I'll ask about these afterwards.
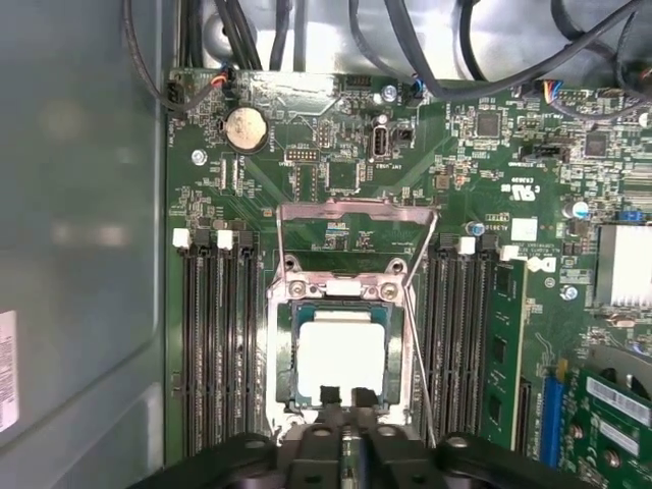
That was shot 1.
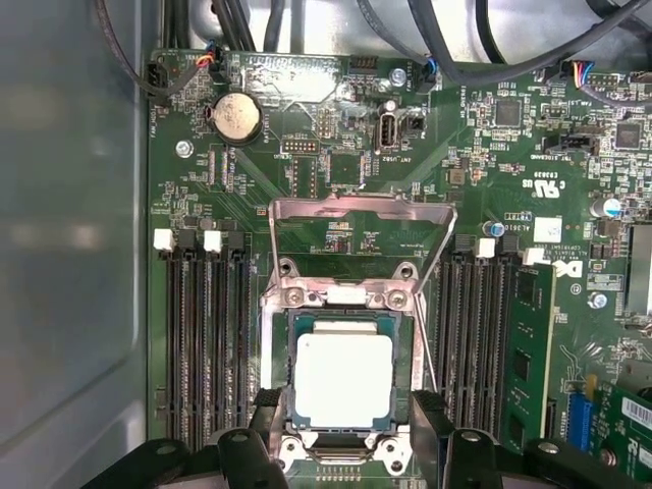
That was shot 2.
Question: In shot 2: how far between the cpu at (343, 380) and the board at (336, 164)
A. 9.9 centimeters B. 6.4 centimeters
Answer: A

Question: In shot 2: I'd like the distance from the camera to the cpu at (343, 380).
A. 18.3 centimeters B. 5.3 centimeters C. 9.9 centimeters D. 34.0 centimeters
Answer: A

